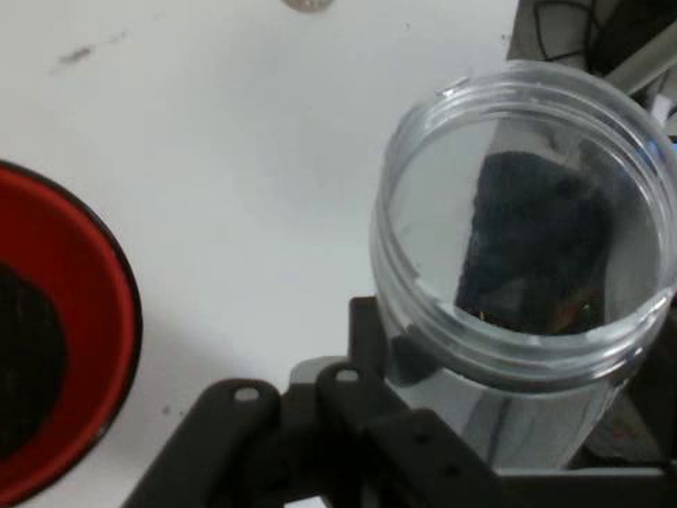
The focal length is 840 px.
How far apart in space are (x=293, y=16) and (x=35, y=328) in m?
0.233

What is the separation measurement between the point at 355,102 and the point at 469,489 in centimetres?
41.5

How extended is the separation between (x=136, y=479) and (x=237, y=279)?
0.112 metres

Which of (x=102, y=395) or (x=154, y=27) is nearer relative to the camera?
(x=102, y=395)

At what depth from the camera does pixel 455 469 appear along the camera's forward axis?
111 mm

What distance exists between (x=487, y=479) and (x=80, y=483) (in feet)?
1.133

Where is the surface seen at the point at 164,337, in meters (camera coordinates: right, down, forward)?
(-0.089, 0.043, 0.439)

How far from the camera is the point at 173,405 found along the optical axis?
1.412 ft

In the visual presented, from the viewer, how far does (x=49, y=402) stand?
40.4cm

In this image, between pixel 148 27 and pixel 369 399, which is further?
pixel 148 27

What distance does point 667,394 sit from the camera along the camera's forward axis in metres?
0.161

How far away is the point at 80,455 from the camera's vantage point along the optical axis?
1.173 feet

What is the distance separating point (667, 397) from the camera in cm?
16.1

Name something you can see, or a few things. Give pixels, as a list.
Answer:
- jar (535, 217)

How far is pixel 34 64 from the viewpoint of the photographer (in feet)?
1.487

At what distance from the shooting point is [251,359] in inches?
17.63

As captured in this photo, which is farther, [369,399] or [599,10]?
[599,10]

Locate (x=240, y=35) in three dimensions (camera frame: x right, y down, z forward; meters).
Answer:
(-0.057, -0.127, 0.493)
